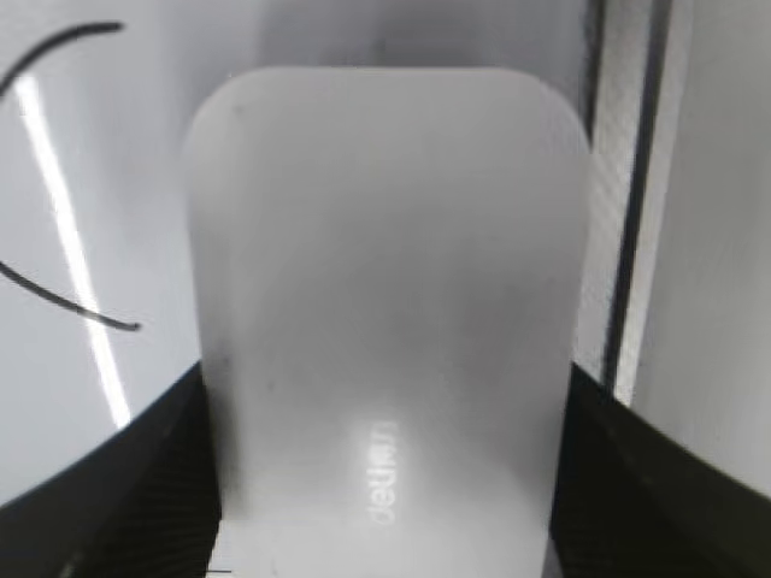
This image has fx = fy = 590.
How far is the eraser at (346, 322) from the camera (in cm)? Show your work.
Actual size: about 6.1 cm
Edges: (200, 322), (574, 322)
Size in pixels = 574 - 200 = 374 px
Distance from the camera = focal length * actual size / size in pixels = 590 * 6.1 / 374 = 9.6 cm
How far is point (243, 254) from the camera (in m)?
0.094
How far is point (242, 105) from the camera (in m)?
0.088
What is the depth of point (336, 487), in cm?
10.5
